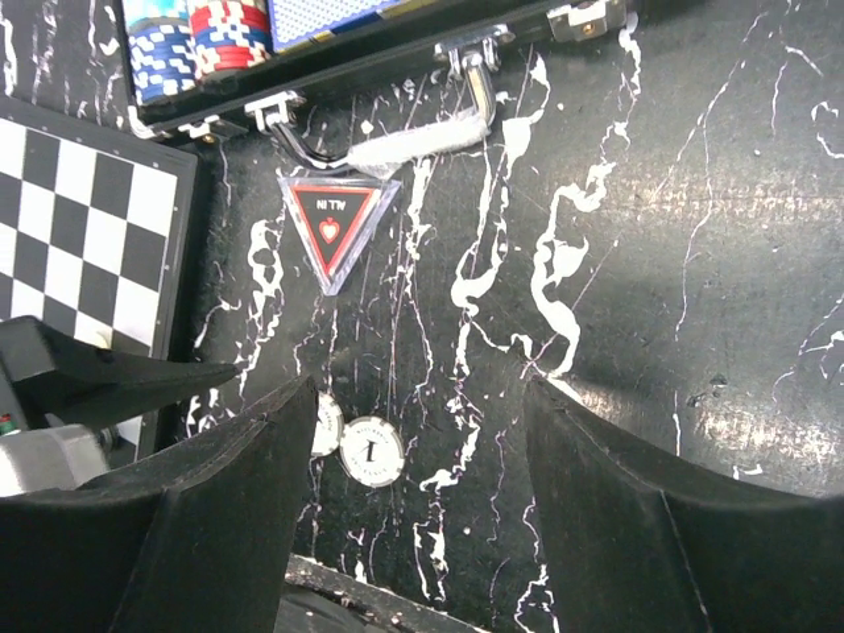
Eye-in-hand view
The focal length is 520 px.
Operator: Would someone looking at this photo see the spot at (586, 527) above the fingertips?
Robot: no
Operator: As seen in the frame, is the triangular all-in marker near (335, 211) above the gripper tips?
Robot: yes
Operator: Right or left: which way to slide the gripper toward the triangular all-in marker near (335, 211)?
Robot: left
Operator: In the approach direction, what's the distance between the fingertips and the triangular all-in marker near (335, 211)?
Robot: ~0.139 m
